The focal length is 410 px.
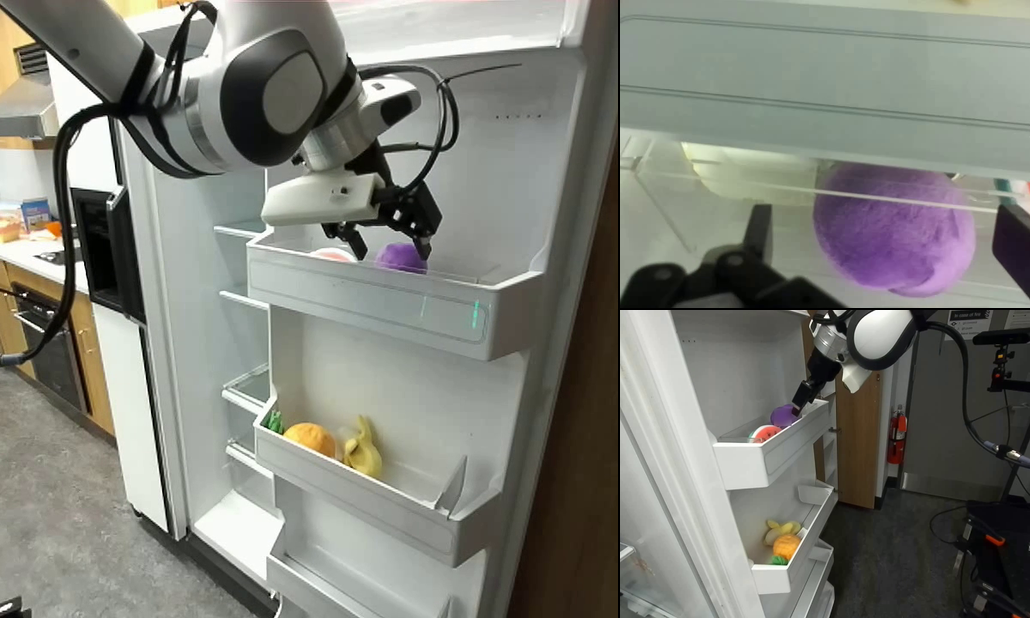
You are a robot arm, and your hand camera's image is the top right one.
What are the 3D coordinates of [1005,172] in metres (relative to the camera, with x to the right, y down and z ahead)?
(0.063, 0.006, 0.148)

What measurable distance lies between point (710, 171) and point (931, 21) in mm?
148

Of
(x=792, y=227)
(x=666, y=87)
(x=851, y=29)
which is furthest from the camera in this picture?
(x=792, y=227)

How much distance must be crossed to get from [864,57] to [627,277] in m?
0.207

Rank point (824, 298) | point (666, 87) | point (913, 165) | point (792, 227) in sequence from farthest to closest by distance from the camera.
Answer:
1. point (792, 227)
2. point (666, 87)
3. point (913, 165)
4. point (824, 298)

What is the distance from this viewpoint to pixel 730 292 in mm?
106

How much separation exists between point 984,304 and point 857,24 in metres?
0.193

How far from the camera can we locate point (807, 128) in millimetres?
159

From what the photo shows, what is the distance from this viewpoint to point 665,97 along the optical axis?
169mm

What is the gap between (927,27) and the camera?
0.642 feet

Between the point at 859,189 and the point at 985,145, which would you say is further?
the point at 859,189

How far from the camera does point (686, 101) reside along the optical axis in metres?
0.168

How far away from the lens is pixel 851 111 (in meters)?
0.165

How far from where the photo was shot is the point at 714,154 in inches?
9.63

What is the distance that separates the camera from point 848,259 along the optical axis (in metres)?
0.188

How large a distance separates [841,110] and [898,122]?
2.3 cm

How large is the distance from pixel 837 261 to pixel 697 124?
0.089 metres

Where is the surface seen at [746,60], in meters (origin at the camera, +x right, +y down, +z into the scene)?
(-0.035, -0.042, 0.183)

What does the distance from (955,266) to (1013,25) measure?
0.113 meters

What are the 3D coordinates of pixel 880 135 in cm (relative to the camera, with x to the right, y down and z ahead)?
(2.1, -0.7, 15.7)

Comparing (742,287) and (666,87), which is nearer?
(742,287)

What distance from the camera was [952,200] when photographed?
18.4 cm
